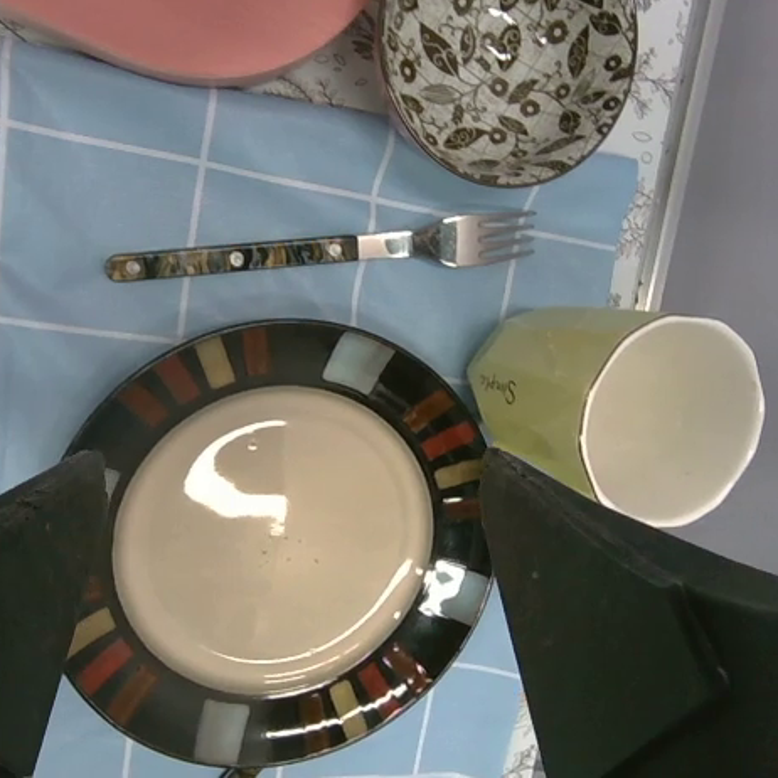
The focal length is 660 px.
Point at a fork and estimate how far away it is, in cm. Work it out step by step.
Position in the image: (315, 253)
Edge pixels: (111, 280), (531, 234)
Span in the image = sqrt((531 - 111)^2 + (280 - 234)^2) = 423 px
Actual span ≈ 20.8 cm
Depth = focal length * actual span / span in the image = 660 * 20.8 / 423 = 32.5 cm
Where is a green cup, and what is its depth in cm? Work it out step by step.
Position in the image: (627, 411)
Edge pixels: (496, 330), (752, 458)
Span in the image = sqrt((752 - 496)^2 + (458 - 330)^2) = 286 px
Actual span ≈ 12.0 cm
Depth = focal length * actual span / span in the image = 660 * 12.0 / 286 = 27.7 cm
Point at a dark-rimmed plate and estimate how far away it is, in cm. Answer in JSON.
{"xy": [265, 543], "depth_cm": 32.6}
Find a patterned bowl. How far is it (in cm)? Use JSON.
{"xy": [509, 46], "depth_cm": 31.1}
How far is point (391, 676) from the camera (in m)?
0.342
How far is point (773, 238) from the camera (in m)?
0.342
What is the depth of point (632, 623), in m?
0.082
